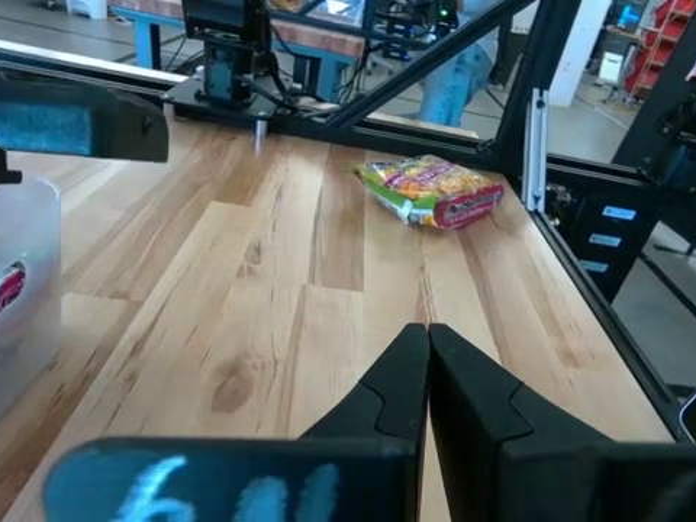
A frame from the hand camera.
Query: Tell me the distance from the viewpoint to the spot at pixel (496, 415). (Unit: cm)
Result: About 6.3 centimeters from the camera.
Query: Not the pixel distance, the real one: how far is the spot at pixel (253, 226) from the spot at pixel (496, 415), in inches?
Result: Roughly 13.4 inches.
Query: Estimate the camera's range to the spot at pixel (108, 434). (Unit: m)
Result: The spot at pixel (108, 434) sits about 0.213 meters away.
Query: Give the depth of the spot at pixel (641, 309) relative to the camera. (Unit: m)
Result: 2.118 meters from the camera.
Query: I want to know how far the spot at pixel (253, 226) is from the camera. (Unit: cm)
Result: I'd estimate 38.6 centimeters.
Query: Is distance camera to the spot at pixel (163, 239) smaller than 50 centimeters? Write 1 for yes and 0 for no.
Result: 1
